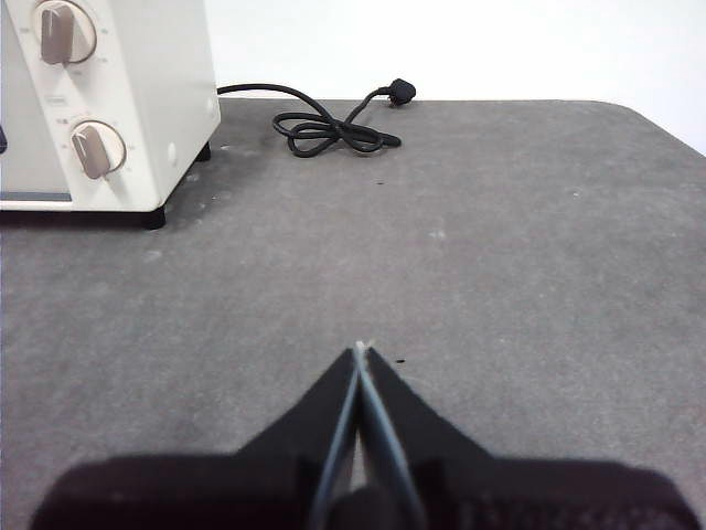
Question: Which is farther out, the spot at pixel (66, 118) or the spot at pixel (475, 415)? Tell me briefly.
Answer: I think the spot at pixel (66, 118).

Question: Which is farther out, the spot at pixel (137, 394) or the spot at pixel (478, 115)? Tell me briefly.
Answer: I think the spot at pixel (478, 115).

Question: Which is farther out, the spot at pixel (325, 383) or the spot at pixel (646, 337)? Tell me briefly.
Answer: I think the spot at pixel (646, 337).

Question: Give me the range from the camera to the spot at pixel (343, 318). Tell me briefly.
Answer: Estimated at 0.323 m.

